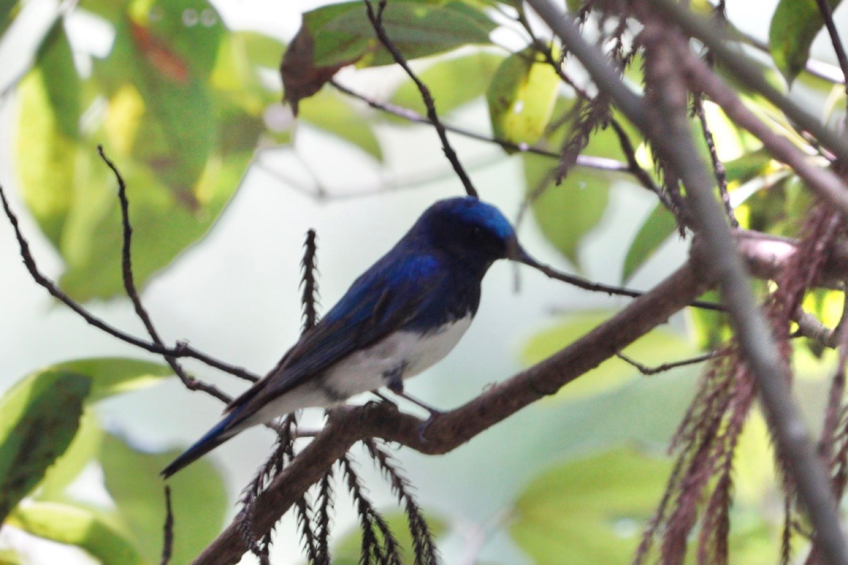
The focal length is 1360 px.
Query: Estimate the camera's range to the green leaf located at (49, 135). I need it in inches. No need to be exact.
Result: Around 21 in.
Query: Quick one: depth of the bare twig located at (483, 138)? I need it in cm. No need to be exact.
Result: About 46 cm from the camera.
